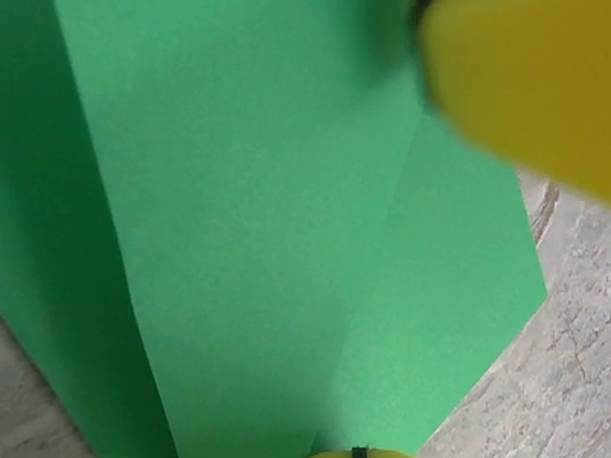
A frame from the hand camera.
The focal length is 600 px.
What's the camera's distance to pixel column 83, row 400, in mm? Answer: around 68 mm
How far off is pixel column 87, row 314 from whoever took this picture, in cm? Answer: around 6.8 cm
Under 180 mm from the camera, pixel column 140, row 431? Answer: yes
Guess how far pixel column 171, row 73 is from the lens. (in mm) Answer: around 72 mm
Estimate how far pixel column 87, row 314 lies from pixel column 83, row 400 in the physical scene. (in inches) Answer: around 0.4 in
